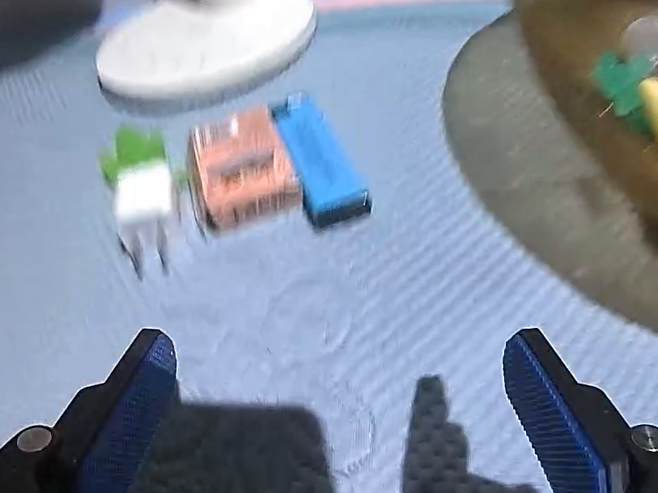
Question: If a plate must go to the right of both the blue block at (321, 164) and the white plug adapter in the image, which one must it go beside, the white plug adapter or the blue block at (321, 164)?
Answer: The blue block.

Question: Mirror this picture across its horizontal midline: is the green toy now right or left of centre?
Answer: Left.

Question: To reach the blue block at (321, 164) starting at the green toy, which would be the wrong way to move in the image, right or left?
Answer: Left.

